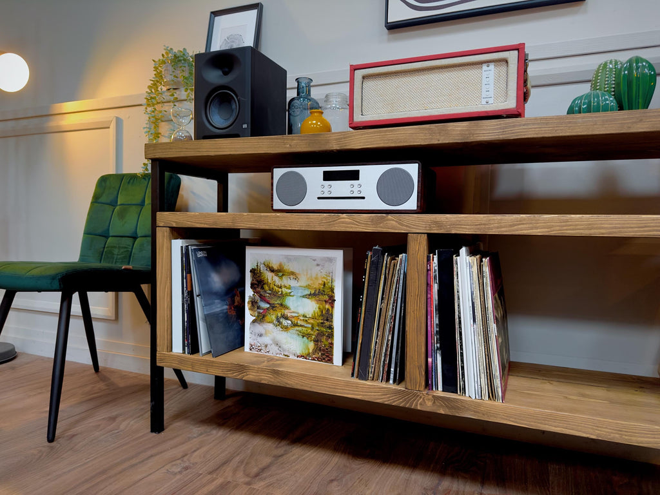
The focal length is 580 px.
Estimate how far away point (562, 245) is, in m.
1.747
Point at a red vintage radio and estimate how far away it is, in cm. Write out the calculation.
Location: (439, 87)
Opposite edges: (350, 99), (526, 77)
Size in the image = sqrt((526 - 350)^2 + (99 - 77)^2) = 177 px
True size ≈ 43.9 cm
Distance = focal length * true size / size in the image = 580 * 43.9 / 177 = 143.9 cm
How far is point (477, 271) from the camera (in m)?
1.386
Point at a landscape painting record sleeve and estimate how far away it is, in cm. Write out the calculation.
Location: (294, 303)
Opposite edges: (280, 247), (310, 360)
Size in the image = sqrt((310 - 280)^2 + (360 - 247)^2) = 117 px
True size ≈ 33.6 cm
Distance = focal length * true size / size in the image = 580 * 33.6 / 117 = 166.6 cm
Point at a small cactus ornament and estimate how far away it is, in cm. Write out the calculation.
Location: (593, 103)
Opposite edges: (568, 107), (615, 100)
Size in the image = sqrt((615 - 568)^2 + (107 - 100)^2) = 48 px
True size ≈ 11.6 cm
Distance = focal length * true size / size in the image = 580 * 11.6 / 48 = 140.2 cm
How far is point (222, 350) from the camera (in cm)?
170.4
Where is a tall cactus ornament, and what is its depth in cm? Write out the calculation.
Location: (606, 77)
Opposite edges: (601, 90), (613, 58)
Size in the image = sqrt((613 - 601)^2 + (90 - 58)^2) = 34 px
True size ≈ 8.5 cm
Distance = focal length * true size / size in the image = 580 * 8.5 / 34 = 145.0 cm
